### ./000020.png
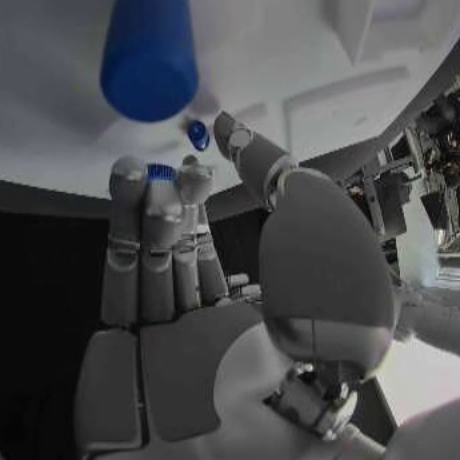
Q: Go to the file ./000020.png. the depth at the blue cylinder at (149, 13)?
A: 0.017 m.
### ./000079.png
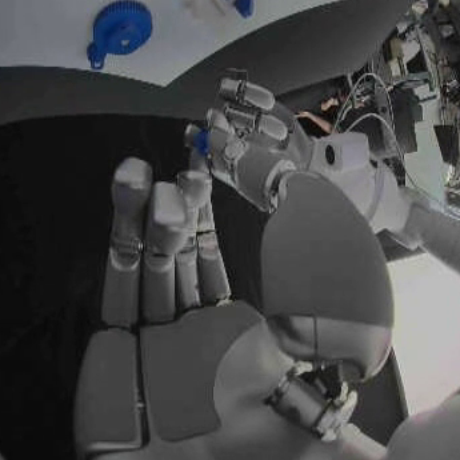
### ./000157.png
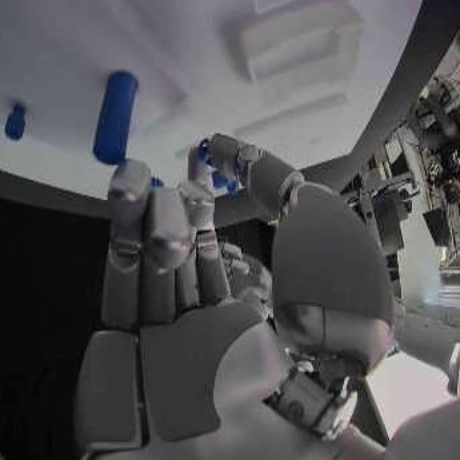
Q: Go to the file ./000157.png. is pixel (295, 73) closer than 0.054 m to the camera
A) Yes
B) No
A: B
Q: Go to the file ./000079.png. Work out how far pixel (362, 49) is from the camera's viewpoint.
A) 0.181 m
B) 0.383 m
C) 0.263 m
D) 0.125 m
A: C
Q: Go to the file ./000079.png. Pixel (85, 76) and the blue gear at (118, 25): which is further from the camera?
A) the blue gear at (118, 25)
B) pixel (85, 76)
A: B
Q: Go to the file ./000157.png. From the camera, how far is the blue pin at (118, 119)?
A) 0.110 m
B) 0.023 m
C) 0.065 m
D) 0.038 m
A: C
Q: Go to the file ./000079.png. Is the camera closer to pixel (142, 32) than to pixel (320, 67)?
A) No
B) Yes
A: B
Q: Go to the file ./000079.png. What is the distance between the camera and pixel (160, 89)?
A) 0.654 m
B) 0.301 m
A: B
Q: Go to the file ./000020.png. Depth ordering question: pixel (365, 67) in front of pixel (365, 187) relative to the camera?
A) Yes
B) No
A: A
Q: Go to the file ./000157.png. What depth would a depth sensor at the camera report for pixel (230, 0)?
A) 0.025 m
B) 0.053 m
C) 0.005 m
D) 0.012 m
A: B
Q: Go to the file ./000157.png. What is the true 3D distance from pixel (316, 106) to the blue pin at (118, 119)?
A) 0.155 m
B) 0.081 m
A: A
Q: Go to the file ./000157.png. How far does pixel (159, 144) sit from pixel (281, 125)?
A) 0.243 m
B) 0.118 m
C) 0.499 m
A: B
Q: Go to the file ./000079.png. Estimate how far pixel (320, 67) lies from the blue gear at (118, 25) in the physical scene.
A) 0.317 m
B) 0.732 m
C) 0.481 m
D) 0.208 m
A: C
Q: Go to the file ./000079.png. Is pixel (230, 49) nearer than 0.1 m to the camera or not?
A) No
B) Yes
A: A
